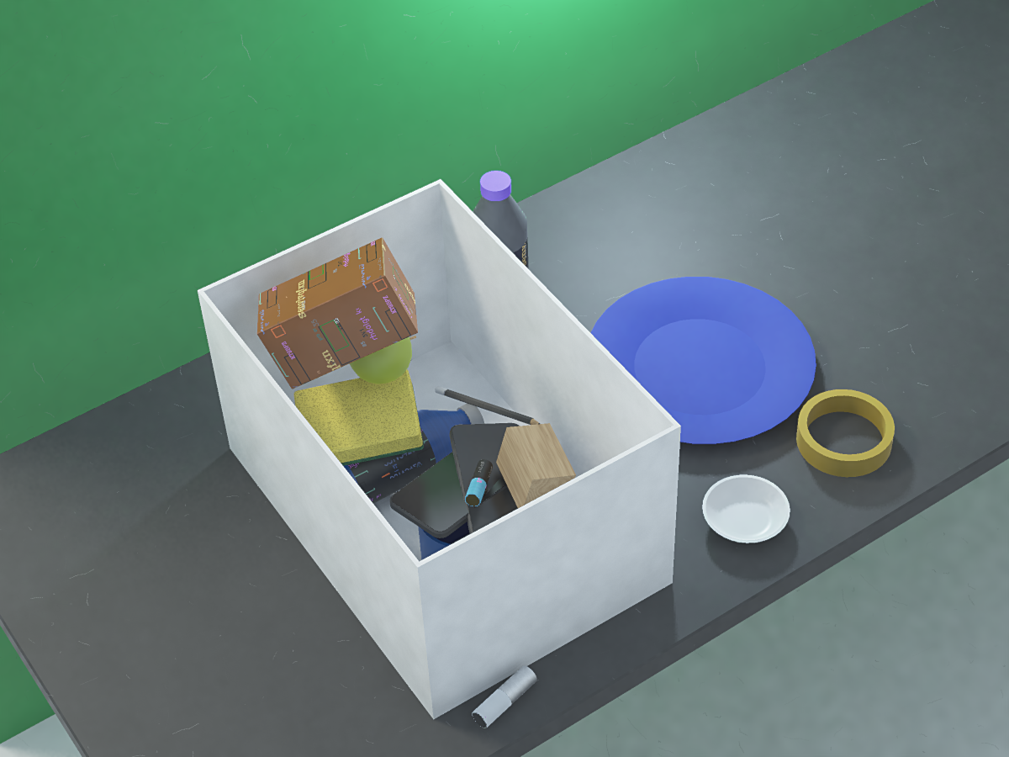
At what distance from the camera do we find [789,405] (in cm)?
193.0

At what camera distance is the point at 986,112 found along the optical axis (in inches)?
88.39

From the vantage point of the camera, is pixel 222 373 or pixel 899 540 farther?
pixel 899 540

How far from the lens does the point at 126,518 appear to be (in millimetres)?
1881

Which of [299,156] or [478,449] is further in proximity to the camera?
[299,156]

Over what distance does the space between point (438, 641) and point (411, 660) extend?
0.06 metres

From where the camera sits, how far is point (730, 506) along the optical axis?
1.86 m

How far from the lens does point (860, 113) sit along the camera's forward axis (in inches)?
88.58

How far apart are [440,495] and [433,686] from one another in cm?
17.9

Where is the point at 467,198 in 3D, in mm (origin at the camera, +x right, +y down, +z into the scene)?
(-44, -213, 2312)

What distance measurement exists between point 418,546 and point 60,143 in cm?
52.7

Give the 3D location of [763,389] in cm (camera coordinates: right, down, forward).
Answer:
(25.9, 1.1, 196.0)

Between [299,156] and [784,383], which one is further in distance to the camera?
[299,156]

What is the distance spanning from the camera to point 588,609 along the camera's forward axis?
68.95 inches

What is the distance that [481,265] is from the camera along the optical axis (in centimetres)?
186.2

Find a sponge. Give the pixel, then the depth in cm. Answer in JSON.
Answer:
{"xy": [363, 418], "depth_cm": 181.7}

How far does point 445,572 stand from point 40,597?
0.45 metres

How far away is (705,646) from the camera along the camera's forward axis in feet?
8.21
